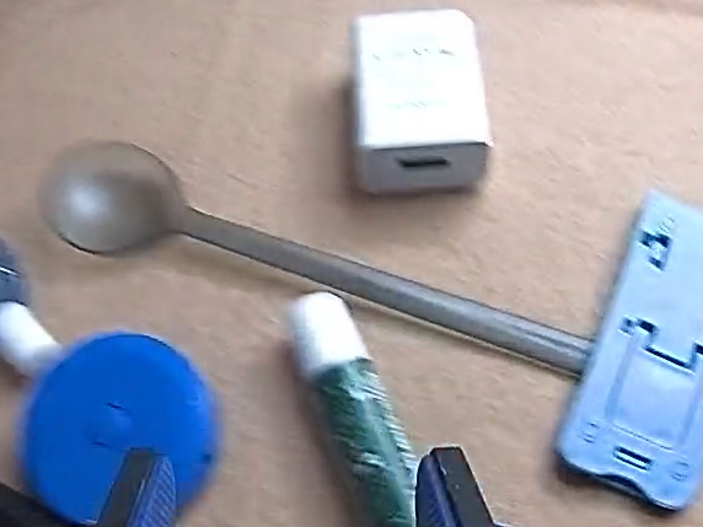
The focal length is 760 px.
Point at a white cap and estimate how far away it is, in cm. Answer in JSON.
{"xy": [326, 338], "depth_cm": 17.7}
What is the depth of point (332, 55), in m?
0.24
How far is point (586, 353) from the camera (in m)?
0.18
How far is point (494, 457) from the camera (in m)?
0.17
